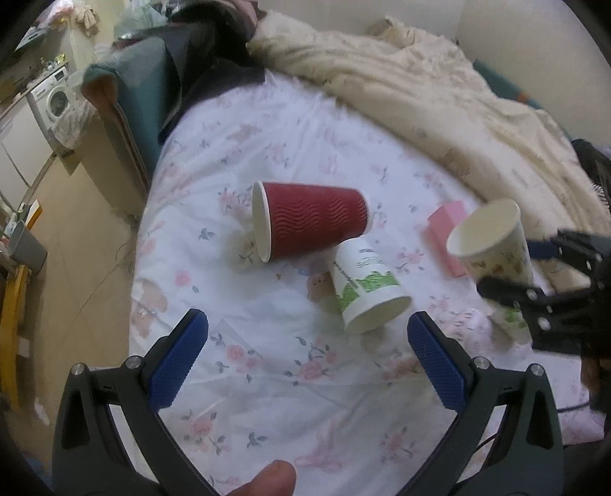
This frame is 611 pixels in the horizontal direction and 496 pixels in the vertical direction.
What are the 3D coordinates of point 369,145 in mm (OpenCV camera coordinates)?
(118, -188, 407)

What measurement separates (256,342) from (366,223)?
0.573 feet

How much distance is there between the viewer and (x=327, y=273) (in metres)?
0.266

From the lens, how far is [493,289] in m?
0.130

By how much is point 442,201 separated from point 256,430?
0.421 meters

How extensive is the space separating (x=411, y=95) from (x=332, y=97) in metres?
0.197

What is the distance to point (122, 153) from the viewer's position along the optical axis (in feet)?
0.909

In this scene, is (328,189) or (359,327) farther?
(328,189)

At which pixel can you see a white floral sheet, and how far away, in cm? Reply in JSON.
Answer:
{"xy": [290, 382], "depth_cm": 19.9}

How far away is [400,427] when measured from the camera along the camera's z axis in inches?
7.00

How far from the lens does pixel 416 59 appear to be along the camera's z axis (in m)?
0.698

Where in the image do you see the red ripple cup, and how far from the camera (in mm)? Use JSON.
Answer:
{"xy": [311, 221], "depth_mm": 228}

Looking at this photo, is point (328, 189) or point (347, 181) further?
point (347, 181)

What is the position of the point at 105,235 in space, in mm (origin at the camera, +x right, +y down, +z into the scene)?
(-905, -42, 765)

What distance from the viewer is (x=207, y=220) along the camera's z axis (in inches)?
10.77

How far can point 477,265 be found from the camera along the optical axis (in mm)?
137

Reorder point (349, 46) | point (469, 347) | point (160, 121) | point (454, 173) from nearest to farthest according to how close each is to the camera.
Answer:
1. point (469, 347)
2. point (160, 121)
3. point (454, 173)
4. point (349, 46)

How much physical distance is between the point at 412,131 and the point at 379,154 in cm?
9.9

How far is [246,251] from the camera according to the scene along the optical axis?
0.268 m
